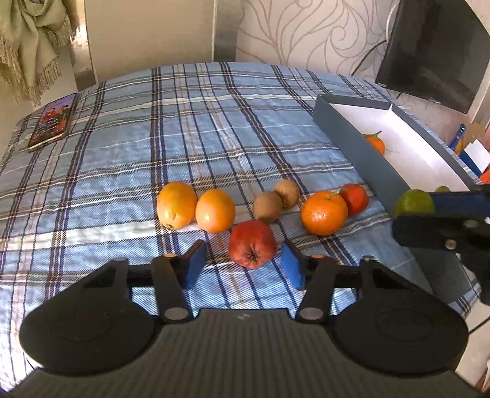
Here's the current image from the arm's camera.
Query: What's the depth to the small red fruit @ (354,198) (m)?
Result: 0.18 m
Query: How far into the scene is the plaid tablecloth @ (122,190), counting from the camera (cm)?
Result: 20 cm
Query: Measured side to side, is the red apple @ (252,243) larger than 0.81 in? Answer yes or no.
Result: yes
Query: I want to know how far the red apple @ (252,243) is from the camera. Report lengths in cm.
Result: 14 cm
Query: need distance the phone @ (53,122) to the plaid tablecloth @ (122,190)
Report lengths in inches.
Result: 9 in
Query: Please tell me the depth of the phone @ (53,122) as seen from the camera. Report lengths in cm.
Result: 26 cm
